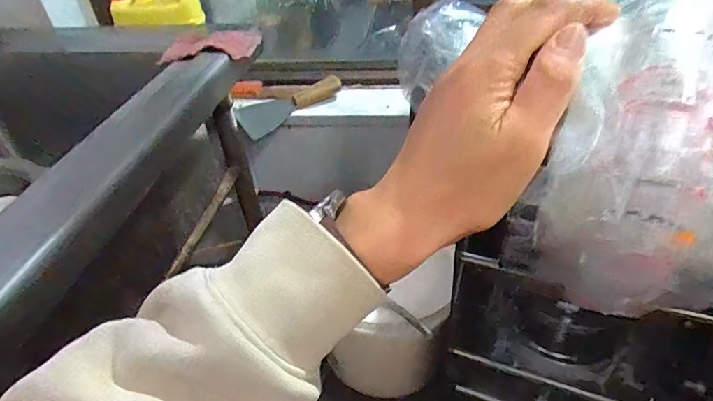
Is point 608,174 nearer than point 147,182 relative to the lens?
Yes

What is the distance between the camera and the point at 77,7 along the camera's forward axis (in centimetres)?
98.6

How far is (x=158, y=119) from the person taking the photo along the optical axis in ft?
1.590

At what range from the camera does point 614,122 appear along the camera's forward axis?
0.208 metres

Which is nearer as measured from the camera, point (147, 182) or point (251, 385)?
point (251, 385)

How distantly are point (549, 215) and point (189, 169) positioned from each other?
0.601 meters

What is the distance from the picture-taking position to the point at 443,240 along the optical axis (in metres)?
0.227

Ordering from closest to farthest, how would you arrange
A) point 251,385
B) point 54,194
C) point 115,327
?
point 251,385 → point 115,327 → point 54,194

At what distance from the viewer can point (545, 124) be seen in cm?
21.0

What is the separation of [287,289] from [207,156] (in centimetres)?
58.7

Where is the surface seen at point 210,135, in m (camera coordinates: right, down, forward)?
(-0.254, -0.114, 0.755)

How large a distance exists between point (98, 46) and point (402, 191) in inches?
28.83

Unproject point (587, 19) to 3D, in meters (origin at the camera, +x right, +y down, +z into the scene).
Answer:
(0.123, -0.096, 0.230)

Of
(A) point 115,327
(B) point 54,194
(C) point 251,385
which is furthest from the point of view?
(B) point 54,194

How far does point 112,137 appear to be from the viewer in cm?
47.3

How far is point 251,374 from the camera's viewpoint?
0.627 feet

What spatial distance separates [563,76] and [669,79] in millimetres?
44

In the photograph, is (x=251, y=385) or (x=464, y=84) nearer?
(x=251, y=385)

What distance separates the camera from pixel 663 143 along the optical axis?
199mm

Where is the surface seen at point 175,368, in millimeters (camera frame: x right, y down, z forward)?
(-80, 74, 191)

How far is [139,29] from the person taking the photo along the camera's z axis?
79.4 centimetres

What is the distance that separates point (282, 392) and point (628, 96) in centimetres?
21.5

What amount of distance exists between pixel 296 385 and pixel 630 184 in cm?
18.5
